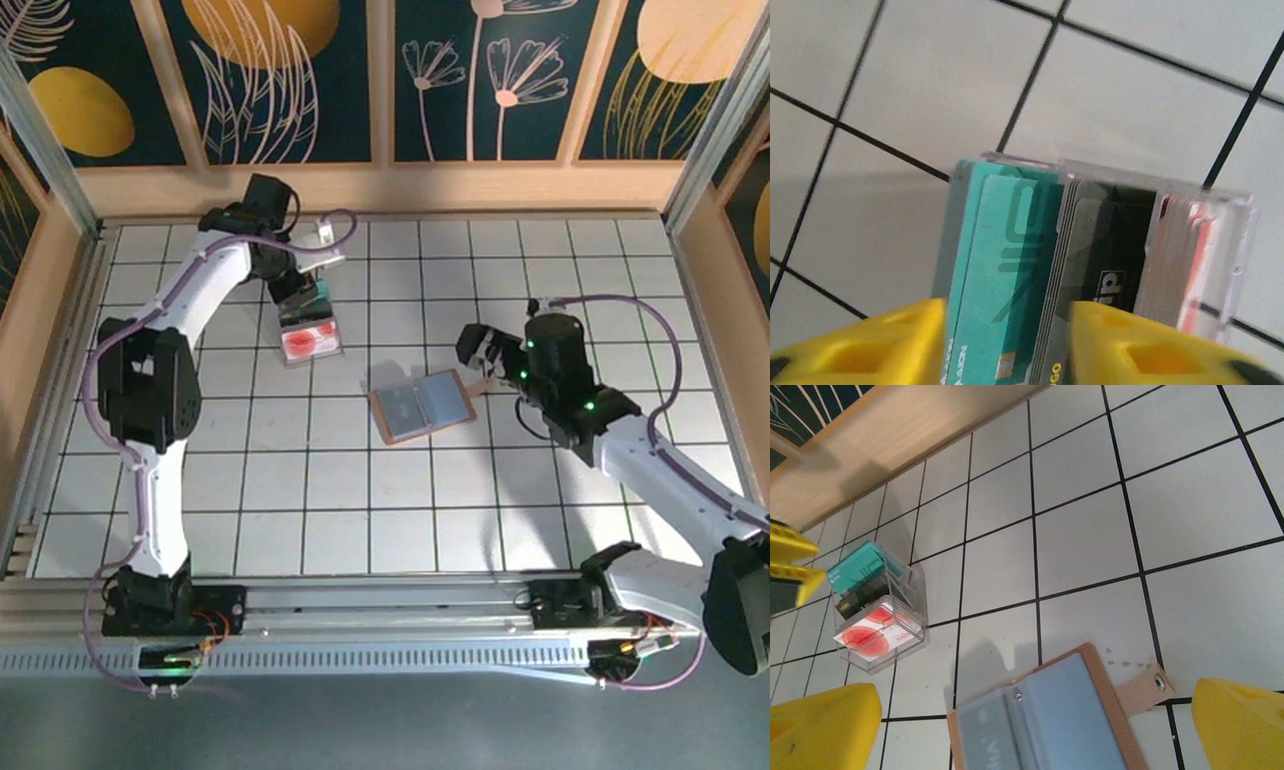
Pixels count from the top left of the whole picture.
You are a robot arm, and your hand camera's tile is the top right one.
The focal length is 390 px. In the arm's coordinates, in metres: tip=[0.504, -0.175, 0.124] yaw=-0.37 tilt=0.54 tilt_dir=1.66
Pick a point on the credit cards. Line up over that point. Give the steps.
Credit cards: pixel (1008, 265)
Where the gripper would land: (1045, 269)
Offset right in the image ≈ -0.012 m
Offset up in the image ≈ 0.003 m
Image right, in the arm's axes = (cos(yaw), sin(yaw)) = (cos(-0.37), sin(-0.37)) = (0.932, -0.362)
Image up, in the arm's axes = (-sin(yaw), cos(yaw)) = (0.362, 0.932)
Move = offset right × image right + offset up × image up = -0.012 × (0.932, -0.362) + 0.003 × (0.362, 0.932) = (-0.010, 0.007) m
New position = tip + move = (0.504, -0.175) + (-0.010, 0.007) = (0.494, -0.168) m
Distance to move = √((-0.010)² + 0.007²) = 0.012 m
Lined up before the move (within 0.02 m)? 0.012 < 0.02, so yes
